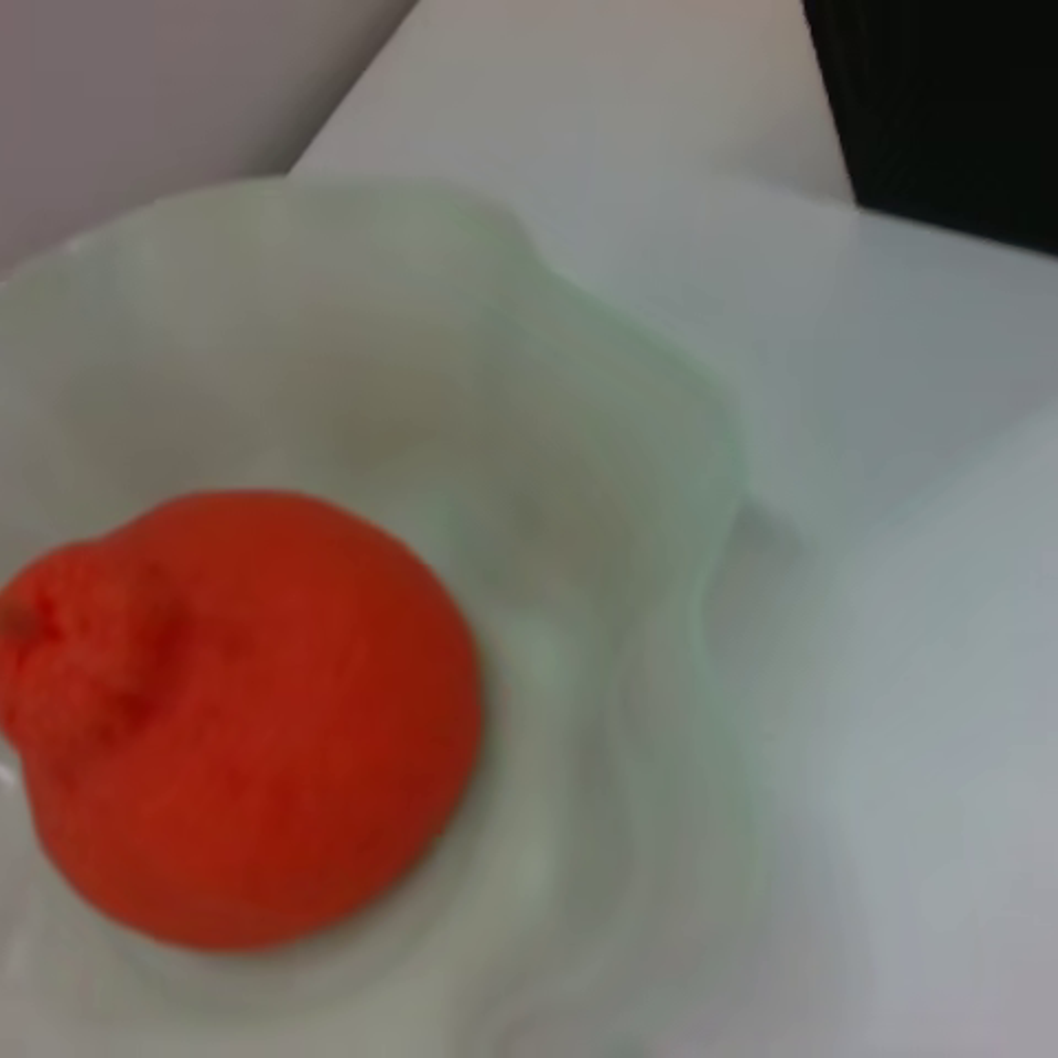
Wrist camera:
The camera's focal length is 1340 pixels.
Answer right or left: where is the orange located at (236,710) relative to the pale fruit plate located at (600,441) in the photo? left
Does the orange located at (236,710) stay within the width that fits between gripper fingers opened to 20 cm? yes
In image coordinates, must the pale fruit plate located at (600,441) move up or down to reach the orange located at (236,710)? down
